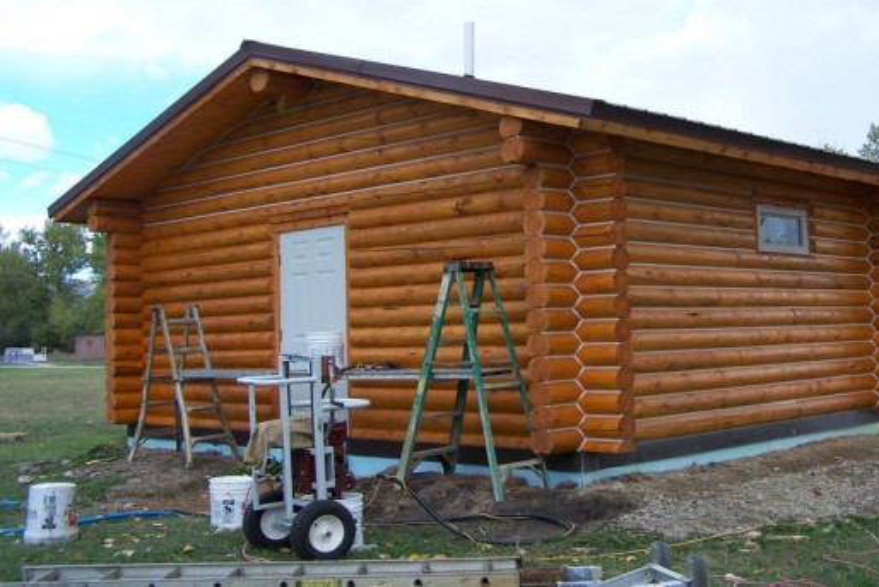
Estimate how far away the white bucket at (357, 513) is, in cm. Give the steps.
Opposite edges: (346, 492), (362, 548)
True size ≈ 38.8 cm
Apparent size = √((362 − 346)² + (548 − 492)²) = 58 px
Focal length ≈ 1040 px
Depth = focal length × true size / apparent size = 1040 × 38.8 / 58 = 695.7 cm
